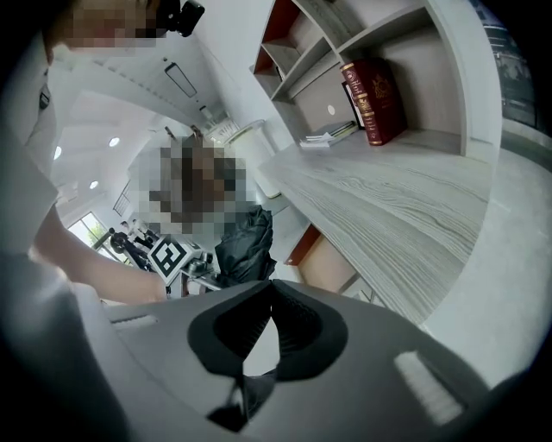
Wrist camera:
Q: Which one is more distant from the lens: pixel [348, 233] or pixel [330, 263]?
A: Pixel [330, 263]
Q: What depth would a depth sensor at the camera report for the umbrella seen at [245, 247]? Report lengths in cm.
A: 20.2 cm
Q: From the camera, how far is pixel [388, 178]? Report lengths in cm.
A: 18.2 cm
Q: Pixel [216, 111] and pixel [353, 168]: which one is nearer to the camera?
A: Pixel [353, 168]
